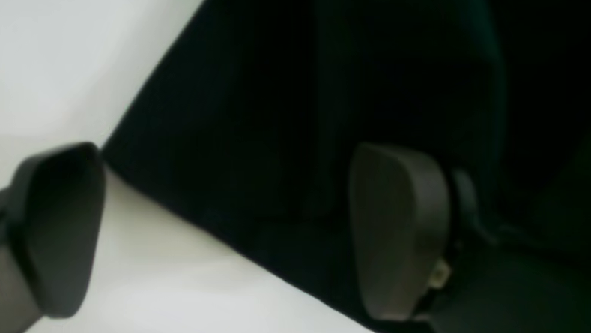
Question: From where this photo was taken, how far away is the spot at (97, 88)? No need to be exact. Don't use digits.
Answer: One hundred fourteen millimetres.

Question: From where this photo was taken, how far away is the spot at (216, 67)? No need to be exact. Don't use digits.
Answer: One hundred five millimetres.

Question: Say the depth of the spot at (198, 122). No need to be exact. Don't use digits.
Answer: One hundred seven millimetres.

